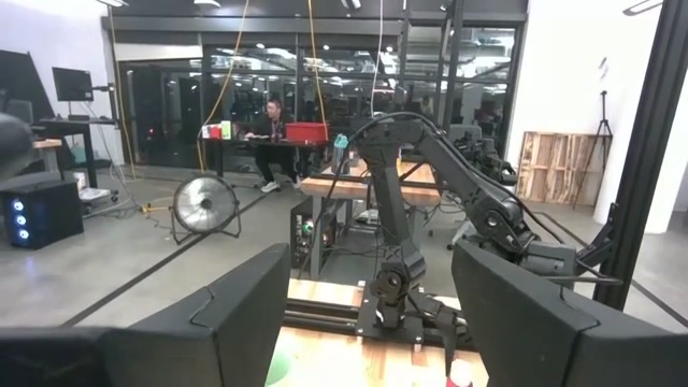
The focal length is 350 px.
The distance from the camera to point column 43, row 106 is 3.49 m.
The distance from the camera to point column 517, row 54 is 4.08 m.
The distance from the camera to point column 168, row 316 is 0.06 m.
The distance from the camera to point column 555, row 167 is 4.26 m.
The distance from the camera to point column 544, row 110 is 4.07 m.
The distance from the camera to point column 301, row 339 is 0.65 m.
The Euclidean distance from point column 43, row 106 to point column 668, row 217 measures 6.45 m.
